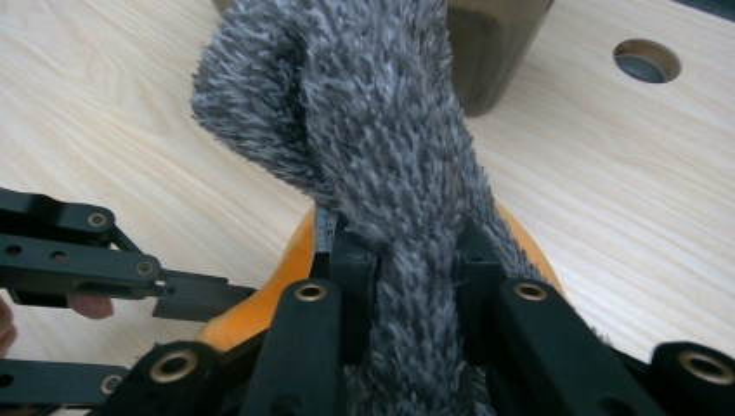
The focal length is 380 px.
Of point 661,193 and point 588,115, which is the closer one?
point 661,193

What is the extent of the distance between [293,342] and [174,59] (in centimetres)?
32.8

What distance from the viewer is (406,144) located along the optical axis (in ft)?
0.239

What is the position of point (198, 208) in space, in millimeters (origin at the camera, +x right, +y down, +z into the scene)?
(-111, 0, 248)

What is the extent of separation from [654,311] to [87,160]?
378mm

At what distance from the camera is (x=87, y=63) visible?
12.35 inches

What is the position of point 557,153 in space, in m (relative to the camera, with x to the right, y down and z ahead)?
(0.132, -0.038, 0.258)

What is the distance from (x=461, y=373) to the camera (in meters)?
0.073

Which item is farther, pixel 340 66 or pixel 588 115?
pixel 588 115

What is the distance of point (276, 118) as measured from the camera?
0.269 feet

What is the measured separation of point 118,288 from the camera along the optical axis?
0.127m

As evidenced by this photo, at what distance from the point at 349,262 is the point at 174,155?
24.2cm

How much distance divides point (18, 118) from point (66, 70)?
0.180 ft

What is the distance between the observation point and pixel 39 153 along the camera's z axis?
272mm

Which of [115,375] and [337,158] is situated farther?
[115,375]

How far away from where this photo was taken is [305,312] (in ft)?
0.217

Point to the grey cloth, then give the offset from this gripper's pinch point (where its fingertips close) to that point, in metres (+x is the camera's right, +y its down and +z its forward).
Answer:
(364, 111), offset (-0.009, -0.027, -0.039)

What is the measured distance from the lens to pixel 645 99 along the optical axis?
0.276 metres
